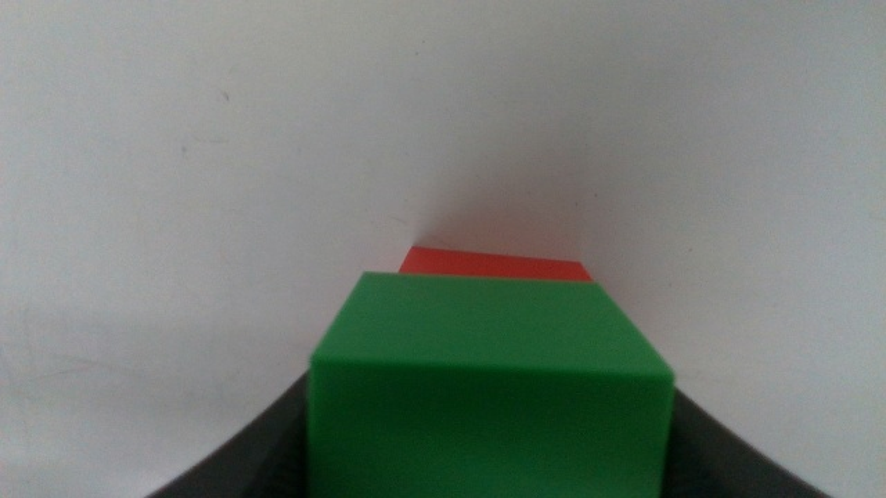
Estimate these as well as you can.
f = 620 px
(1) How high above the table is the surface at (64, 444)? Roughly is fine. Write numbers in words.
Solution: Zero centimetres
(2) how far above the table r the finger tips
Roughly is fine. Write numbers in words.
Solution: Six centimetres
